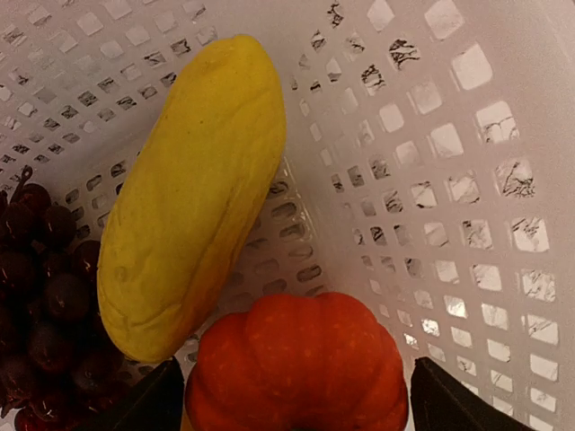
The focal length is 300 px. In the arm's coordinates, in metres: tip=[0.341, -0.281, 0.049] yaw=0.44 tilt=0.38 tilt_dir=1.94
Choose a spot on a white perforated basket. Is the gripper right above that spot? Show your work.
White perforated basket: pixel (422, 199)
Where the gripper would land: (296, 379)
Error right in the picture ≈ 0.031 m
Error up in the picture ≈ 0.058 m
Picture right, in the arm's axes = (cos(yaw), sin(yaw)) = (cos(0.44), sin(0.44)) = (0.905, 0.426)
Picture up, in the arm's axes = (-sin(yaw), cos(yaw)) = (-0.426, 0.905)
Move = error right · picture right + error up · picture up = 0.031 · (0.905, 0.426) + 0.058 · (-0.426, 0.905) = (0.003, 0.066) m
Target = tip + move = (0.341, -0.281) + (0.003, 0.066) = (0.344, -0.215) m
Length of the move = √(0.003² + 0.066²) = 0.066 m
Lined up (within 0.02 m)? 0.066 ≥ 0.02, so no
